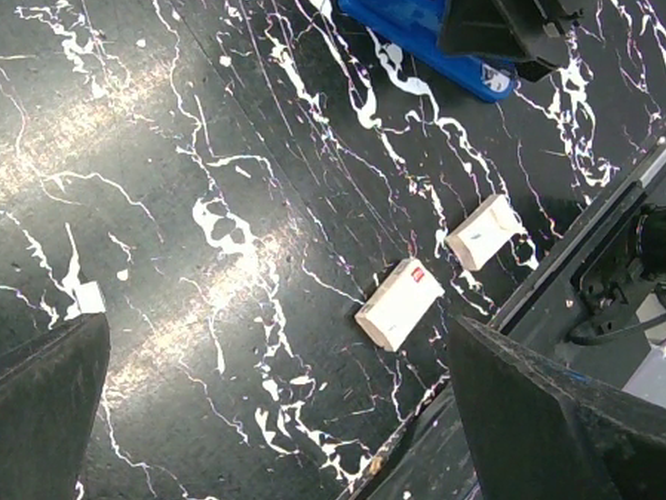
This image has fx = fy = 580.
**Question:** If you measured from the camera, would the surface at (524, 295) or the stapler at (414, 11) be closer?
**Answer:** The stapler at (414, 11)

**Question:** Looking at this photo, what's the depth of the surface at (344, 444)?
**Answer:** Approx. 37.2 cm

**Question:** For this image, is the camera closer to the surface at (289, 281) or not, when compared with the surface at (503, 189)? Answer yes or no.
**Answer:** Yes

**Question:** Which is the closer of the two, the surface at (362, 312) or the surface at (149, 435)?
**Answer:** The surface at (149, 435)

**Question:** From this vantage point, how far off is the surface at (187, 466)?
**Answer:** Approx. 31.7 cm

